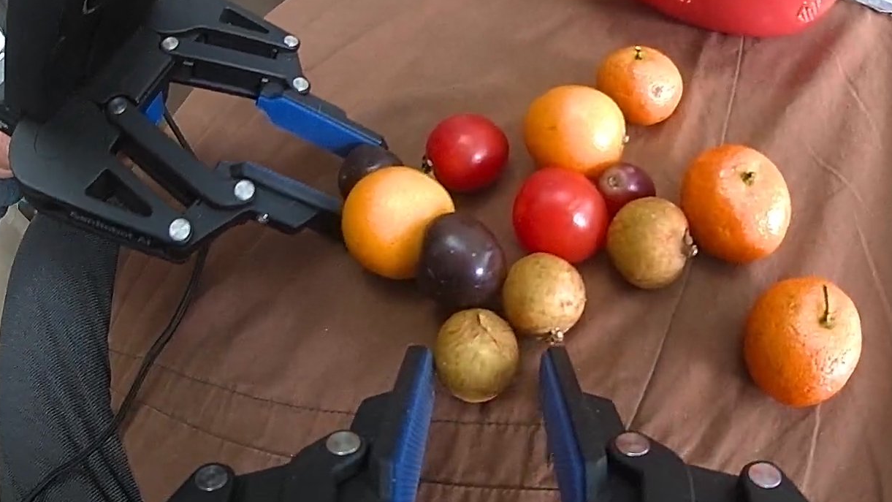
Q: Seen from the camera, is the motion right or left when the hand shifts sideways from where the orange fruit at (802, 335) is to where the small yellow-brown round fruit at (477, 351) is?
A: Left
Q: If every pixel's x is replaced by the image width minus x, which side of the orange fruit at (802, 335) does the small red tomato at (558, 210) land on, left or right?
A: Right
